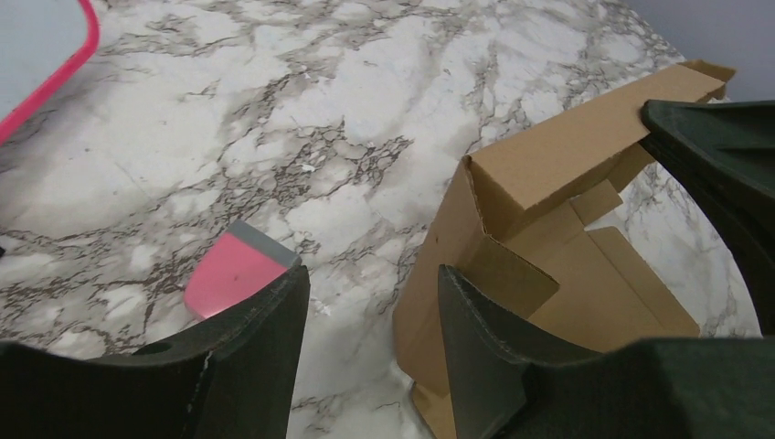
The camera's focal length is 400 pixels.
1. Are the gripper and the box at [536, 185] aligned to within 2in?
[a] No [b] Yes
a
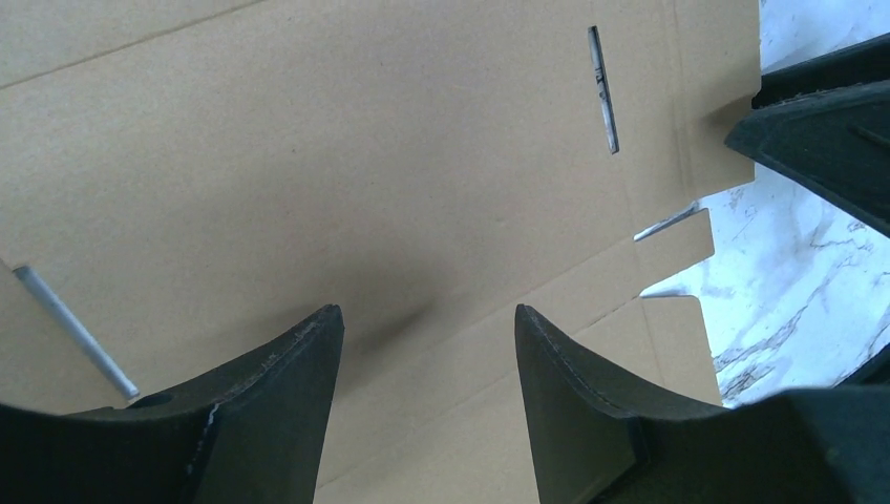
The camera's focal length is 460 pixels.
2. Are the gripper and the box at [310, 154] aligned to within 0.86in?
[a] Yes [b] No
b
